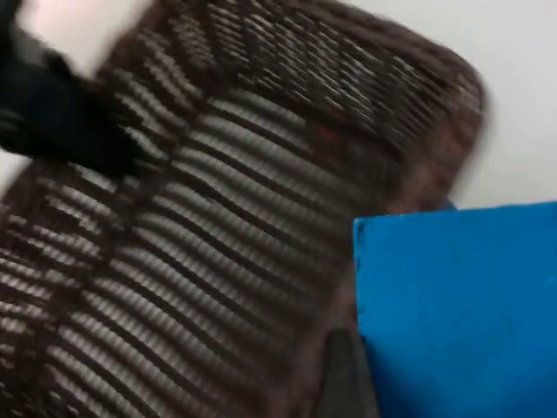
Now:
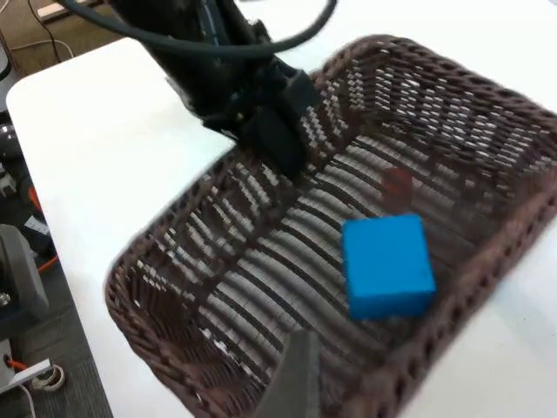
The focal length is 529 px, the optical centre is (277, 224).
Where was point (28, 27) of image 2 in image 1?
out of view
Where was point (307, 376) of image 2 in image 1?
on the gripper
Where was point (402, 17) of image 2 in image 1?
out of view
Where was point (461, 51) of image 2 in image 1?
out of view
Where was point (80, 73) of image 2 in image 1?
out of view
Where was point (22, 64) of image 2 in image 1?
out of view
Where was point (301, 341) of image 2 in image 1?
on the gripper
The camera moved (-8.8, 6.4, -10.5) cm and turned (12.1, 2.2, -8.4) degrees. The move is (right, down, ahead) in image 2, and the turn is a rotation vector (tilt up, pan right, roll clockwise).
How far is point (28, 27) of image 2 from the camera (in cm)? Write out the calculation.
In image 1: out of view, so can't triangulate
Depth ~ 240.5 cm
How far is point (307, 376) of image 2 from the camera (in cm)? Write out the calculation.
In image 1: it moves with the camera, so can't triangulate
Depth ~ 9.3 cm
